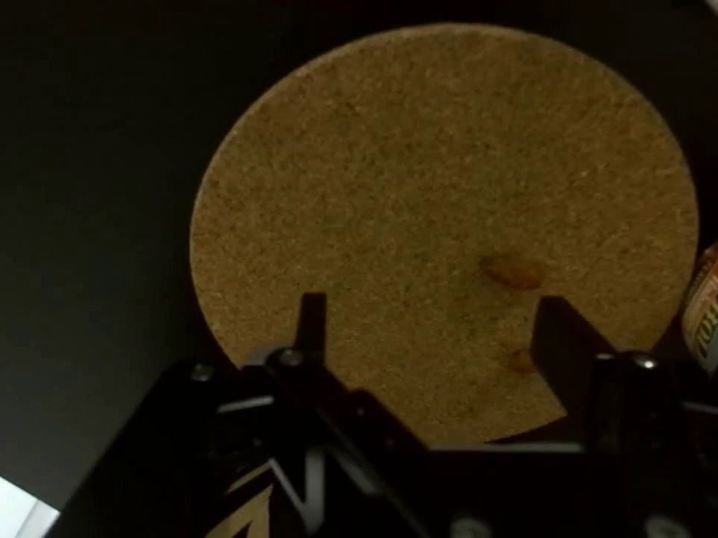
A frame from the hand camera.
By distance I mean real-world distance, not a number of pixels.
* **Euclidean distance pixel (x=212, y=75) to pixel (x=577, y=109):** 11.0 centimetres
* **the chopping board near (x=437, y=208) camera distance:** 18.5 centimetres
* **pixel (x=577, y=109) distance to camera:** 16.5 centimetres
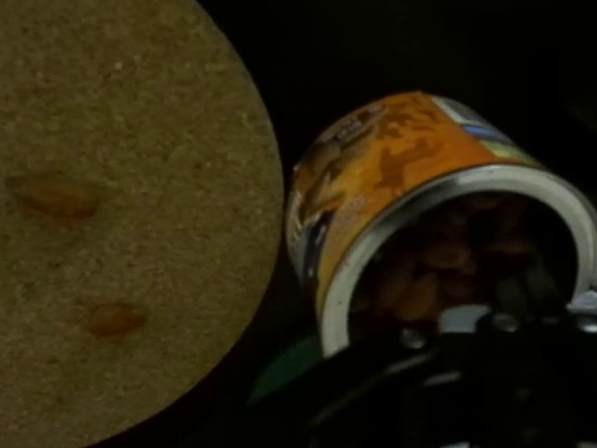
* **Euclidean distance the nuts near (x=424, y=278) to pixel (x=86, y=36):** 10.8 centimetres
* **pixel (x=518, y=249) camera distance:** 18.4 centimetres
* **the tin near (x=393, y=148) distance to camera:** 17.2 centimetres
